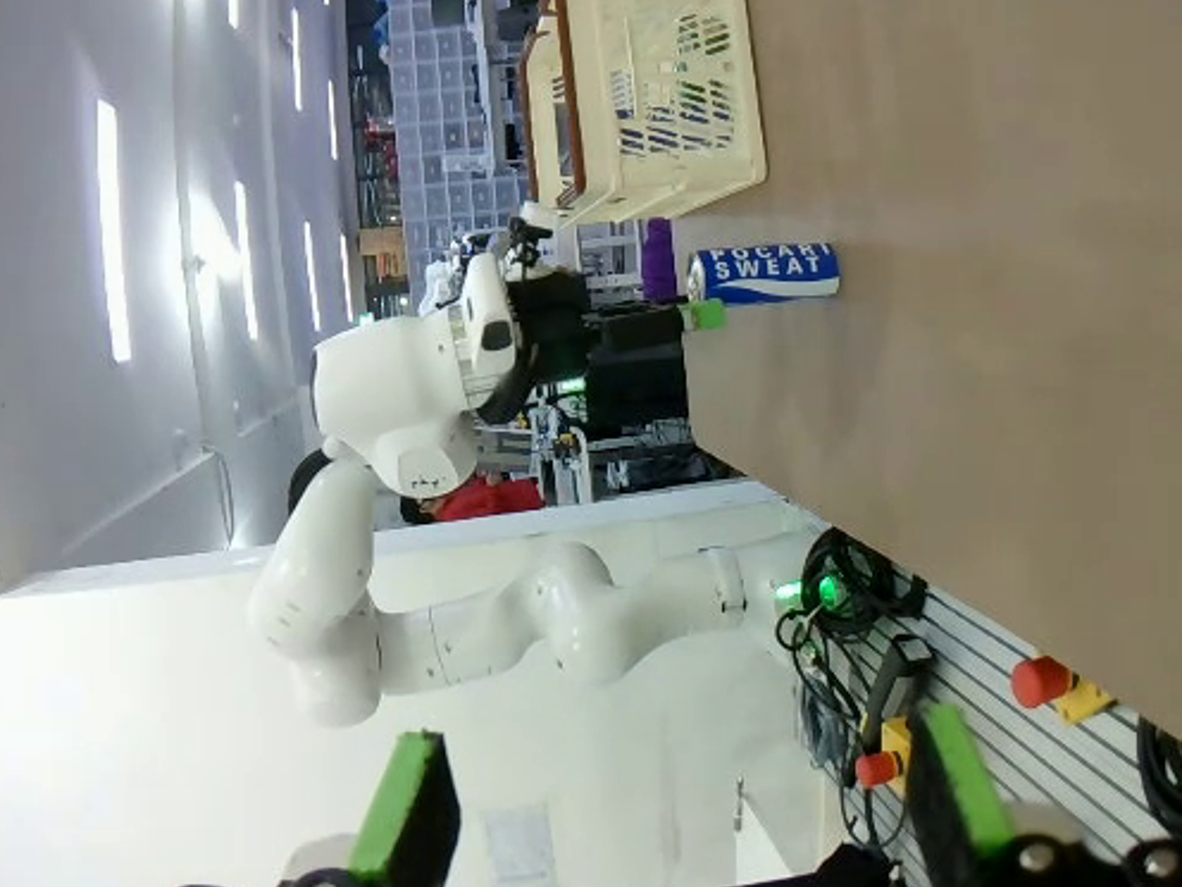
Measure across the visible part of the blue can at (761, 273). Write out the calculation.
Actual size ≈ 13.8 cm
Endpoints: (686, 279), (838, 267)
Apparent size = √((838 − 686)² + (279 − 267)²) = 152 px
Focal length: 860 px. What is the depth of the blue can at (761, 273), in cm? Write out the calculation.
Distance from the camera = focal length × actual size / apparent size = 860 × 13.8 / 152 = 78.1 cm
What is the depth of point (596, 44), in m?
0.806
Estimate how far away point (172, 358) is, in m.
3.472
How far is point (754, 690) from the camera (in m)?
2.277
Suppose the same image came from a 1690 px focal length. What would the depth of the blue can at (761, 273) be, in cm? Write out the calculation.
Distance from the camera = focal length × actual size / apparent size = 1690 × 13.8 / 152 = 153.4 cm
